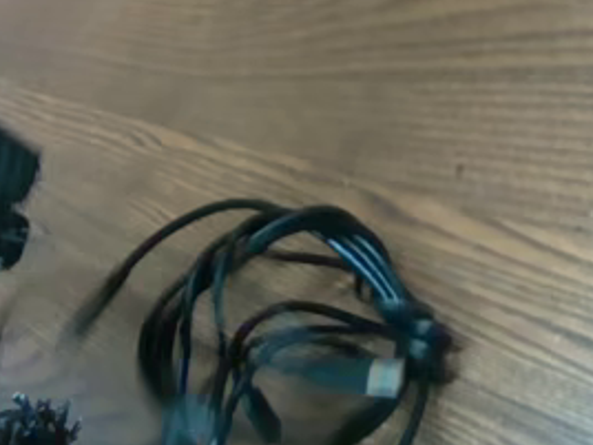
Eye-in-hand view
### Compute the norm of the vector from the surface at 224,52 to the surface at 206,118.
Around 5.3 cm.

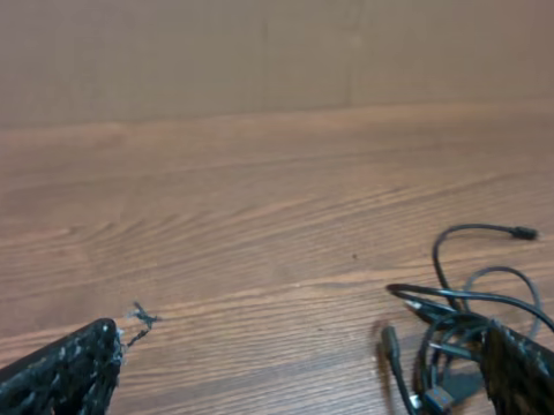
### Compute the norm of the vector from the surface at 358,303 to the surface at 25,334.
Around 25.3 cm.

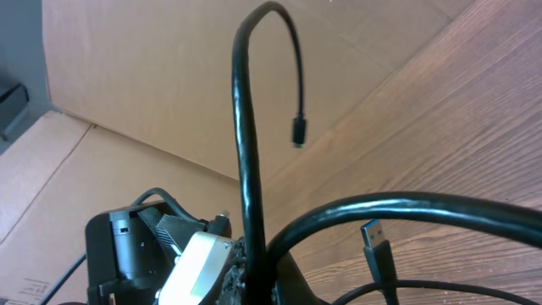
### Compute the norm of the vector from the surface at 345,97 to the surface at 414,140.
Around 24.2 cm.

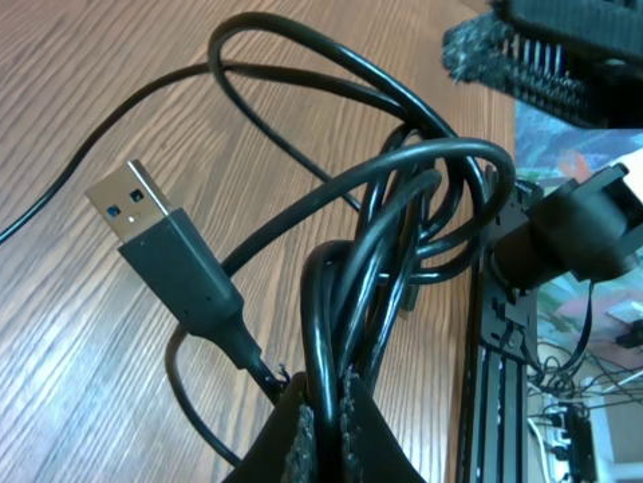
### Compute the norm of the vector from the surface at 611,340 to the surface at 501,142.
Around 114.8 cm.

